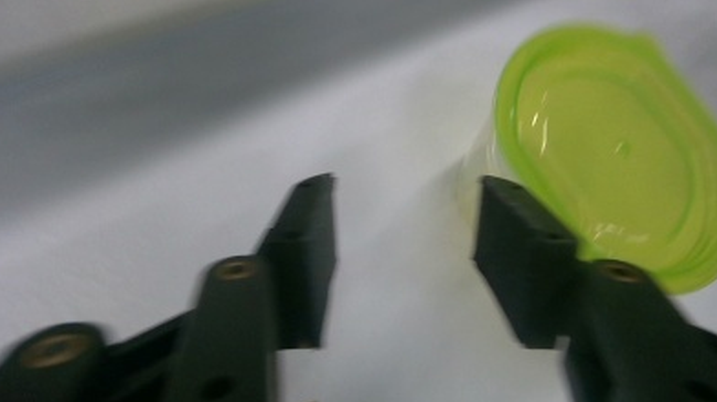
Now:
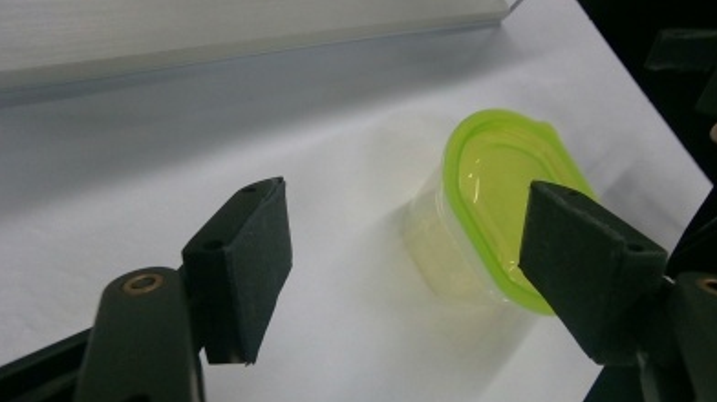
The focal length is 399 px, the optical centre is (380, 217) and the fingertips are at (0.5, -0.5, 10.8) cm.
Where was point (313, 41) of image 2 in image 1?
out of view
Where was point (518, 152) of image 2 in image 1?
[601, 79]
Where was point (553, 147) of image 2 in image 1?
[653, 66]
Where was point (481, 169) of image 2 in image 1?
[550, 107]
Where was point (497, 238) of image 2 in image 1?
[575, 195]
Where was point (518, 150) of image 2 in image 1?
[601, 77]
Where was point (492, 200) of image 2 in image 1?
[565, 148]
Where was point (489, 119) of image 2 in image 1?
[558, 38]
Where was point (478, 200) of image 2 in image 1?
[546, 148]
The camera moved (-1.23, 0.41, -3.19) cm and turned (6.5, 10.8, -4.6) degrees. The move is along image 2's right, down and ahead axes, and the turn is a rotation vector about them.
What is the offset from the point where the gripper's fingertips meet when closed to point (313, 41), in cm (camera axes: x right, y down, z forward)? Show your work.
In image 1: out of view, so can't triangulate
Estimated depth ≈ 23.4 cm
Right of the camera ≈ -4.0 cm
Down from the camera ≈ -10.5 cm
Offset = (right, down, depth) − fingertips = (-4.0, -10.5, 23.4) − (0.5, -0.5, 10.8) = (-4.5, -10.0, 12.6) cm
Would closing now pinch that exact spot? no
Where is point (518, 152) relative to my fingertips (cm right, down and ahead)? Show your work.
In image 1: (601, 79)
Lens distortion: small
Without the rotation = (601, 79) rotated by (-6.5, -10.8, 4.6) degrees = (514, 150)
Disparity in x = 514 − 518 = -4 px, too small to triangulate
Estimated depth ≈ 20.9 cm
Right of the camera = (x − centre x) × depth ÷ focal length = (518 − 380) × 20.9 ÷ 399 = 7.2 cm
Down from the camera = (y − centre y) × depth ÷ focal length = (152 − 217) × 20.9 ÷ 399 = -3.4 cm
Offset = (right, down, depth) − fingertips = (7.2, -3.4, 20.9) − (0.5, -0.5, 10.8) = (6.7, -2.9, 10.1) cm
Would closing now pinch that exact spot? no
